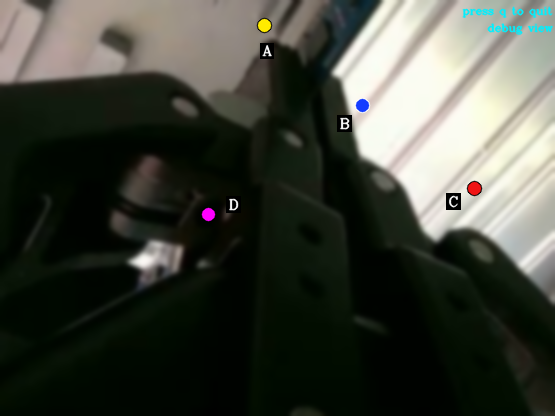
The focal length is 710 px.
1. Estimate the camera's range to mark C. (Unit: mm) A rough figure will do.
436 mm
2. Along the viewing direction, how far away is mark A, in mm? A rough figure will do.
341 mm
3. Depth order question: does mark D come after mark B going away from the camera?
No
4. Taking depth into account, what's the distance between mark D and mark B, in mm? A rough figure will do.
298 mm
